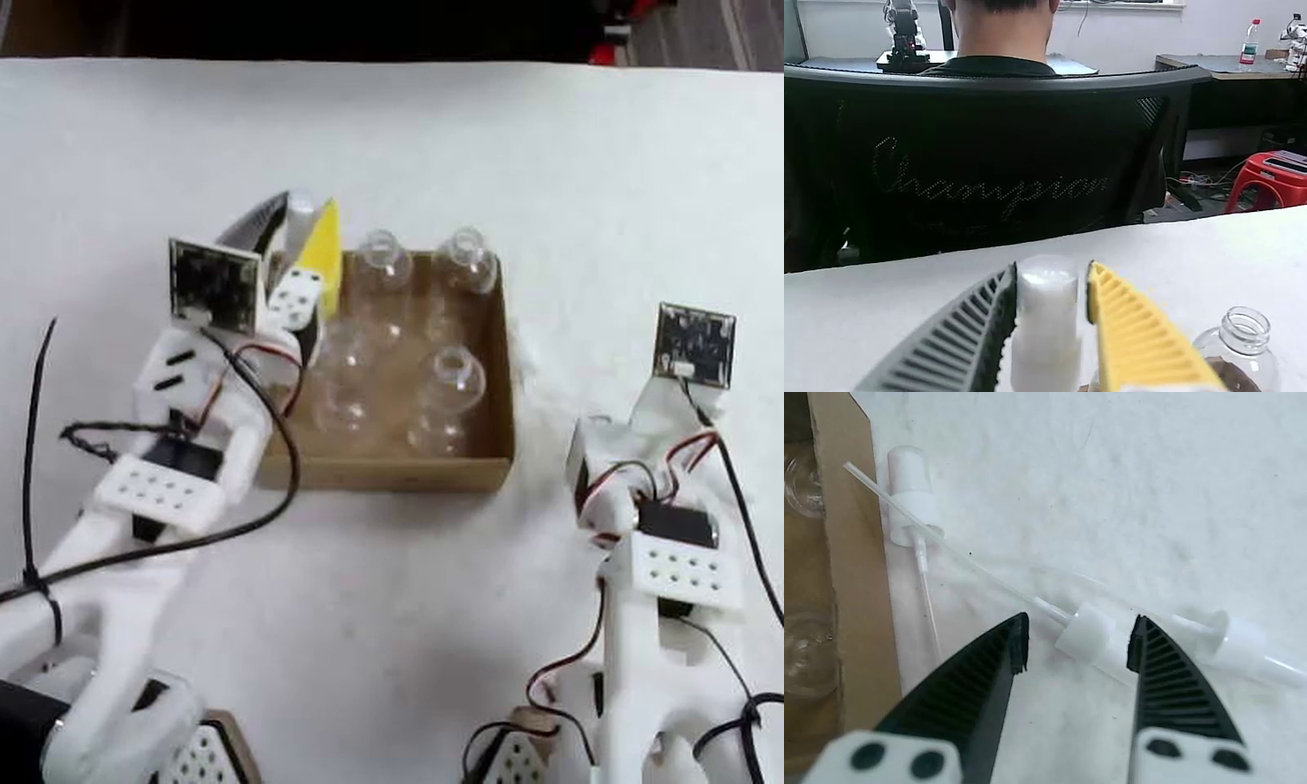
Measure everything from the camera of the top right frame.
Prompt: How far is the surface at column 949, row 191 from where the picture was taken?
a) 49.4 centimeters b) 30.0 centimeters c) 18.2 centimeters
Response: a

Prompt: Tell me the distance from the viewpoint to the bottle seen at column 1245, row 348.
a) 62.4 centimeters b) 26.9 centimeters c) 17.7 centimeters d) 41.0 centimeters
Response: c

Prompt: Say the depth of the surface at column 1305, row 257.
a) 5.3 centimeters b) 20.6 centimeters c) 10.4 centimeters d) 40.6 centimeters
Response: d

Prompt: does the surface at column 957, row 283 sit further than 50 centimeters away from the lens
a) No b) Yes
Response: a

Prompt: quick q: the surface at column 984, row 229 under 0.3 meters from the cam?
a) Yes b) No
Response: b

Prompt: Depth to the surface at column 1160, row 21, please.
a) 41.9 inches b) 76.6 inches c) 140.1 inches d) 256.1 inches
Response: b

